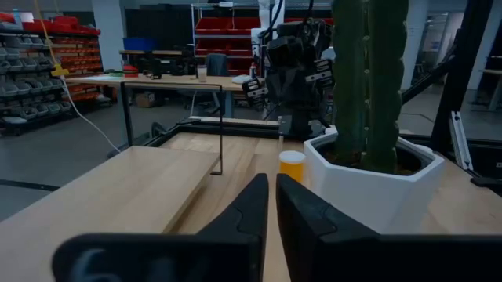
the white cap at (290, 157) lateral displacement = right 5 centimetres
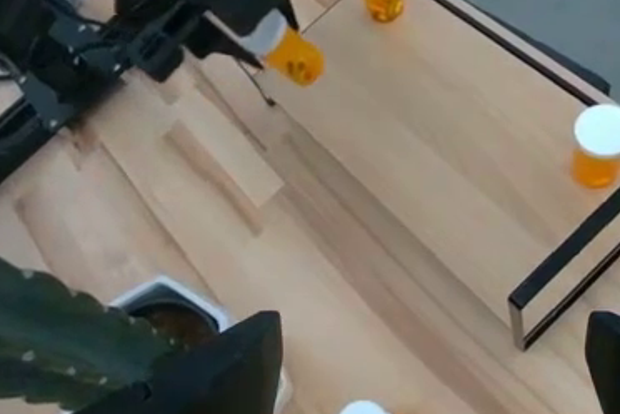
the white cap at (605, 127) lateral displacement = right 15 centimetres
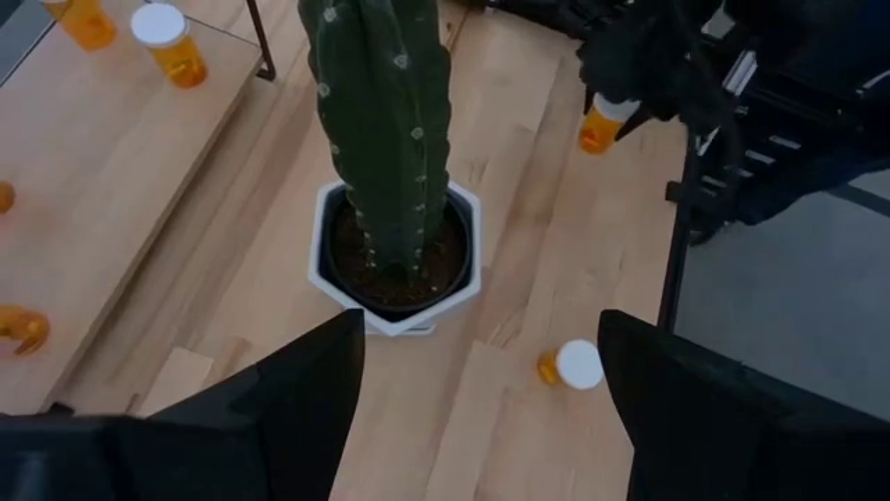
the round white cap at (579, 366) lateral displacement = right 11 centimetres
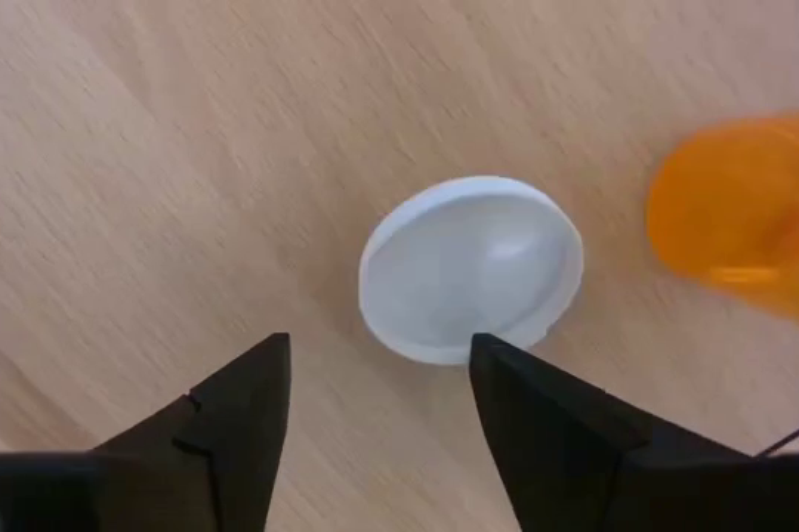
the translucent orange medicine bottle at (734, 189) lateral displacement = right 7 centimetres
